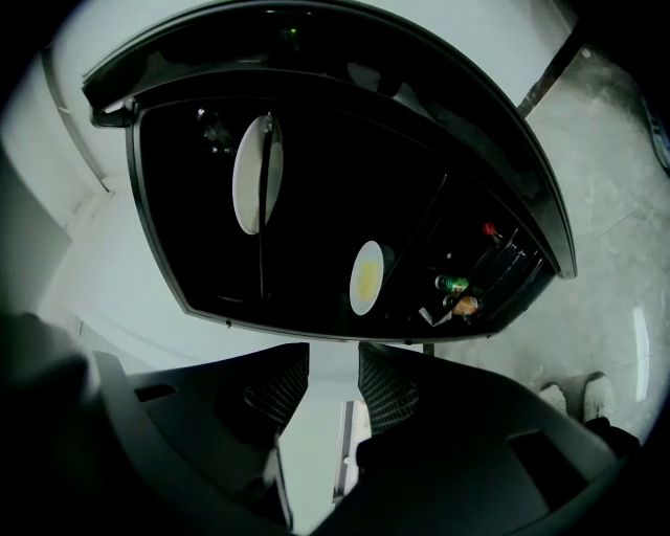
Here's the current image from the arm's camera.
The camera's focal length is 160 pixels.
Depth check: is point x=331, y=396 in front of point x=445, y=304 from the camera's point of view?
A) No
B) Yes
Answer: A
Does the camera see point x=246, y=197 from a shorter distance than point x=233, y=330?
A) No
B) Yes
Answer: B
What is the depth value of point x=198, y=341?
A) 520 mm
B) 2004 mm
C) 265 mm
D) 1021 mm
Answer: A
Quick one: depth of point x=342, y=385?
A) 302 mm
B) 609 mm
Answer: B
